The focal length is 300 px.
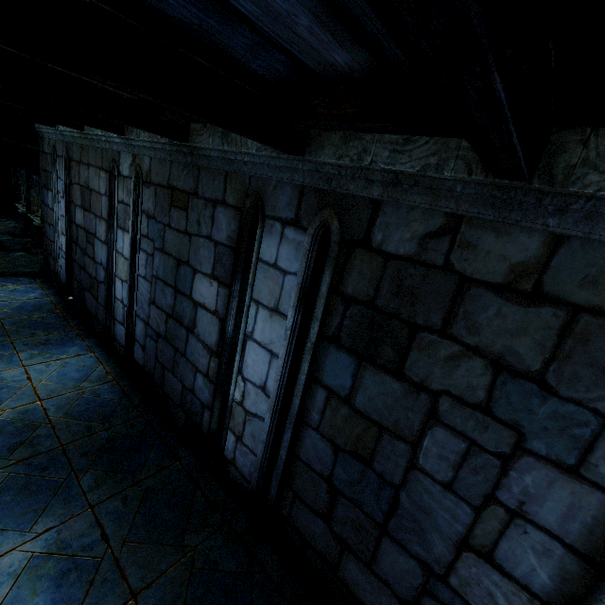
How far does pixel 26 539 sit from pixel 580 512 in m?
4.73

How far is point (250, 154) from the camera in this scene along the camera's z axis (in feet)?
9.98

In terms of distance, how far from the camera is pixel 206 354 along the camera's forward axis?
4.14 metres

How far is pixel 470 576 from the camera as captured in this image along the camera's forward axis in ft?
7.29

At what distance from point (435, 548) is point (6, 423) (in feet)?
18.0

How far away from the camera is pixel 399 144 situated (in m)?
2.07

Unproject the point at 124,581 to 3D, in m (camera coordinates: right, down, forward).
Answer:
(-1.71, 2.68, 2.90)

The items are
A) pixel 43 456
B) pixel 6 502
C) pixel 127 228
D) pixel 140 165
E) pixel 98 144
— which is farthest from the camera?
pixel 98 144

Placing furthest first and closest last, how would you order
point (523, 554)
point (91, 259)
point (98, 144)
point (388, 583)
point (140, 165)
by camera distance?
point (91, 259) > point (98, 144) > point (140, 165) > point (388, 583) > point (523, 554)

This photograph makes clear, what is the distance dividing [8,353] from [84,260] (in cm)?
234

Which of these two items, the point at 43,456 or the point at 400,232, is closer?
the point at 400,232

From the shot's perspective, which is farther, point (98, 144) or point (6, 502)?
point (98, 144)

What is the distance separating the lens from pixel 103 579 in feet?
9.48

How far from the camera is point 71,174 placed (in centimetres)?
686

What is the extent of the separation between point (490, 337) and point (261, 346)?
2225 mm

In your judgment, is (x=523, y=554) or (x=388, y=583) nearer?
(x=523, y=554)

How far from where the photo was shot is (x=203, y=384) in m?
4.25

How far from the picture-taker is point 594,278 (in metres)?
1.64

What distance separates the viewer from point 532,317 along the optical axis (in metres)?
1.82

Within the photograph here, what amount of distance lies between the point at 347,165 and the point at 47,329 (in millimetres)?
7438

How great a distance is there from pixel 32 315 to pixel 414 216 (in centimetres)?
857

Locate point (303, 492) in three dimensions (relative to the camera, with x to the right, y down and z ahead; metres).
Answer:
(0.02, 2.01, 3.21)

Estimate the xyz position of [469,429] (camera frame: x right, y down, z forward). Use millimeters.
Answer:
(1168, 890, 2117)
